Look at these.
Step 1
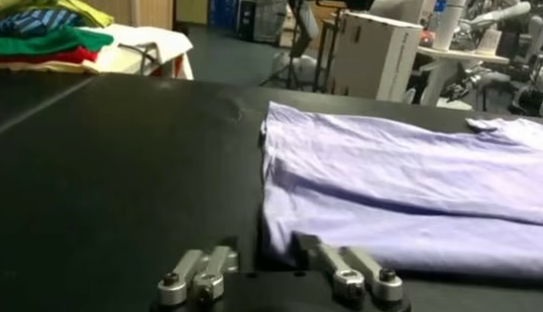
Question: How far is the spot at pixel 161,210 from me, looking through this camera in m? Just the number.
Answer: 0.257

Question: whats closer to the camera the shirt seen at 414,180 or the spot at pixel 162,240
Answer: spot at pixel 162,240

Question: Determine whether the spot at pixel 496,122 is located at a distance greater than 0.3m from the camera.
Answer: Yep.

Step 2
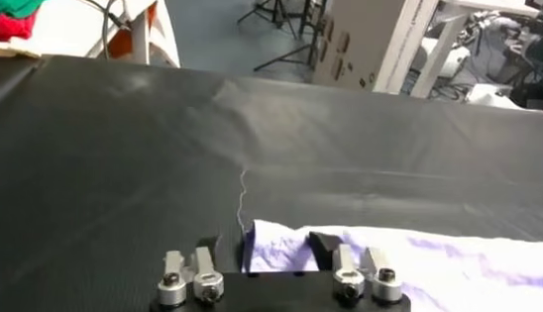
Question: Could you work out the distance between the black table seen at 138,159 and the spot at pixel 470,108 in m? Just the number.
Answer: 0.440

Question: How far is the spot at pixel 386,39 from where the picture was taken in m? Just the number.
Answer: 1.154

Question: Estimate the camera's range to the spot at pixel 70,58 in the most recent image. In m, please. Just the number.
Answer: 0.388

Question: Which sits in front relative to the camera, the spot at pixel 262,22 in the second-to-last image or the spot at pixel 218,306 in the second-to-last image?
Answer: spot at pixel 218,306 in the second-to-last image

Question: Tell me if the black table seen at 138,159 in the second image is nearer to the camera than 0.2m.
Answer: Nope.

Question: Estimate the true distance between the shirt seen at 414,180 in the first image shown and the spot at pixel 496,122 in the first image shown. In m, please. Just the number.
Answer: 0.333

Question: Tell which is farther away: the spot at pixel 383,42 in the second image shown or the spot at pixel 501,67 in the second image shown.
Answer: spot at pixel 501,67 in the second image shown

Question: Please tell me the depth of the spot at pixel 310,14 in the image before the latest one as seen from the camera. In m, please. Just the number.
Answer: 3.468

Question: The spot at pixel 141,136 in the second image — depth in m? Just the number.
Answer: 0.300

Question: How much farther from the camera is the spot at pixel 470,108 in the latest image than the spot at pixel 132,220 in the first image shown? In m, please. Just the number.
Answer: 0.224

